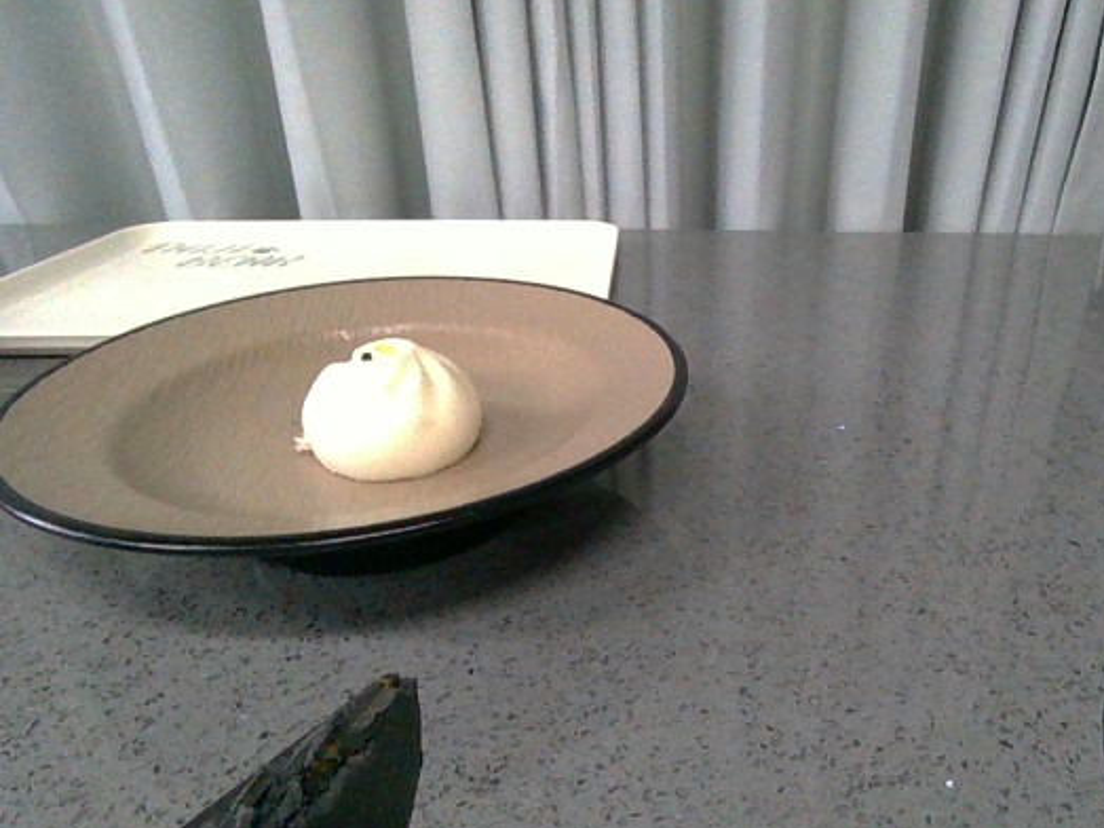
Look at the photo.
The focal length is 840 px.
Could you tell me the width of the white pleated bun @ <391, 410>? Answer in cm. 5.7 centimetres.
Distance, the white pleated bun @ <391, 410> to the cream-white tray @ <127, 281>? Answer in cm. 42.0 centimetres.
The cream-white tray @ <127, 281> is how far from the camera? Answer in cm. 55.7 centimetres.
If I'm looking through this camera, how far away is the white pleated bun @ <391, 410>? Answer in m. 0.265 metres.
